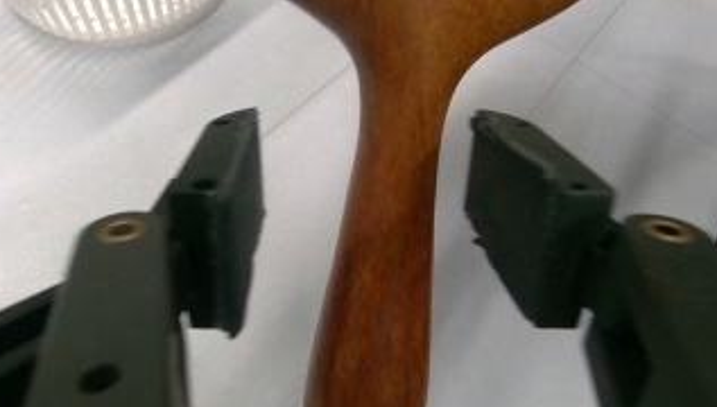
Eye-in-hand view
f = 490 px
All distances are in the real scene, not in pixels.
the spot at (x=672, y=136) to the spot at (x=372, y=297) dist: 26.6 cm
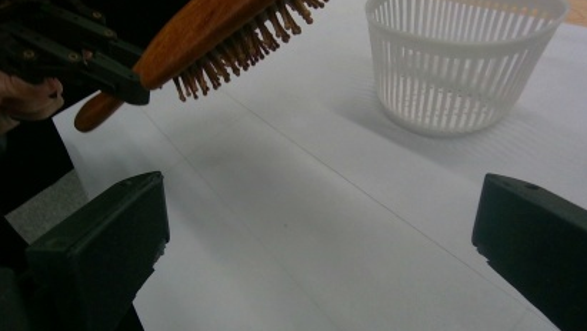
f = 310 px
the spot at (x=39, y=213) to the spot at (x=553, y=161) dist: 158.1 cm
